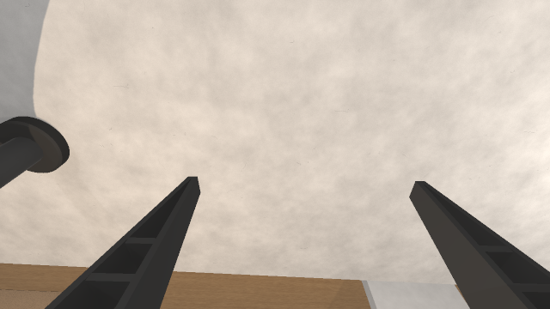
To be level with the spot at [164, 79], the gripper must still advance 27 centimeters.
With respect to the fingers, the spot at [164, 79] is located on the left.
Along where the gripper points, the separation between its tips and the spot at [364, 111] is 29 centimeters.
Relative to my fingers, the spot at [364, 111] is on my right.
